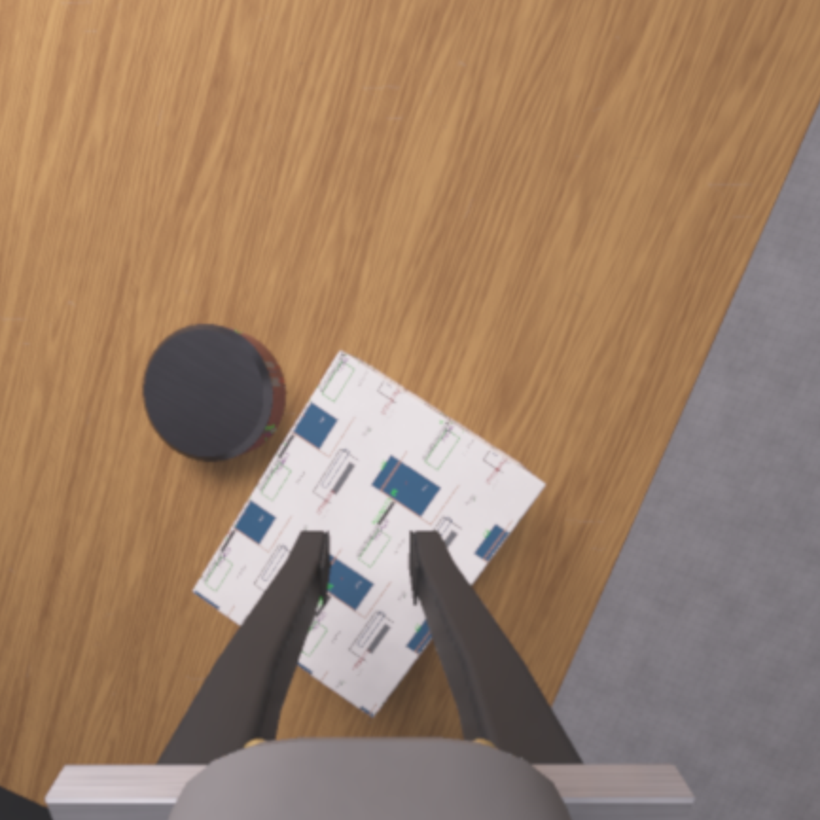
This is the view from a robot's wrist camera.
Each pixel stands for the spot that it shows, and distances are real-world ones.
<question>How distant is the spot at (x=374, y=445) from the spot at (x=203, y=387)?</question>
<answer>~11.7 cm</answer>
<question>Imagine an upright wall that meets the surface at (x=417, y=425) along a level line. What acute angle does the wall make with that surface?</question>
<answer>~90 deg</answer>
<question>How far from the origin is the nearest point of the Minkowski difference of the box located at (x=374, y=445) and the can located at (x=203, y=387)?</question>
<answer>~2.2 cm</answer>
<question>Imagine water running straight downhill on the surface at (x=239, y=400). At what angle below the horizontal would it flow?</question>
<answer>~0 deg</answer>
